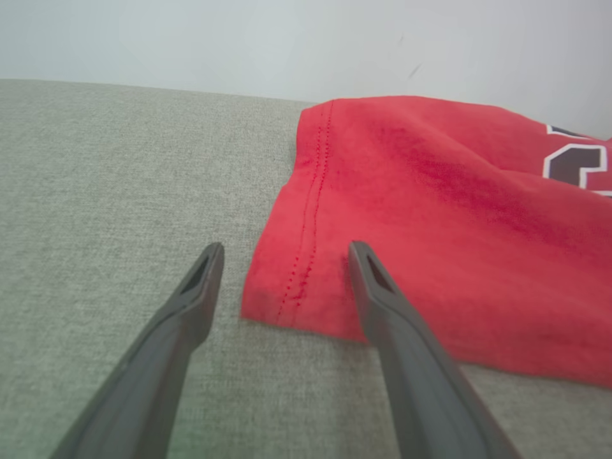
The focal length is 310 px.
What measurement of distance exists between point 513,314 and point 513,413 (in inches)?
1.28

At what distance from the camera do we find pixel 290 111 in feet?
0.83

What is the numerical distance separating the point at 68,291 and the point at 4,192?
7.6 centimetres

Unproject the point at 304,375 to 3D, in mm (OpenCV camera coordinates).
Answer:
(0, 47, 97)

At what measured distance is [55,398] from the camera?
0.08m

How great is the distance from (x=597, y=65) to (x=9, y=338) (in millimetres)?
706

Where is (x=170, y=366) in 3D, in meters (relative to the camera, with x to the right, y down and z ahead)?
(-0.030, 0.031, 0.065)

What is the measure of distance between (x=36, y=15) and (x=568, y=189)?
1.838 ft

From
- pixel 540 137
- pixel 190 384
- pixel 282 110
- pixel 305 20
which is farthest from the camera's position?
pixel 305 20

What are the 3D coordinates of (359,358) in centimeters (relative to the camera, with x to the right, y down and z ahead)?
(1.8, 4.4, 10.4)

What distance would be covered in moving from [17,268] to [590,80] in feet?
2.30

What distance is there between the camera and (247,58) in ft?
1.38

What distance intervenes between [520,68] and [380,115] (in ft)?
1.41

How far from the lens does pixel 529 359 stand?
111 mm

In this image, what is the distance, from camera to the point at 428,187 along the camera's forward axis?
162 mm

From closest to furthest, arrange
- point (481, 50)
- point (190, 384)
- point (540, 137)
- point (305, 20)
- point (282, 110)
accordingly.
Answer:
point (190, 384)
point (540, 137)
point (282, 110)
point (305, 20)
point (481, 50)

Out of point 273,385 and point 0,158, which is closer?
point 273,385

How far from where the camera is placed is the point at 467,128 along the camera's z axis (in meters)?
0.20

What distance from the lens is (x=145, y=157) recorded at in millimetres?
168

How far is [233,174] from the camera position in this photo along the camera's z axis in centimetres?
16.8

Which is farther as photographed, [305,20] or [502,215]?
[305,20]

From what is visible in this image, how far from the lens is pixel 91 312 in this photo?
99 mm

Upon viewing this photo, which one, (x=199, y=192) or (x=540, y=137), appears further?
(x=540, y=137)
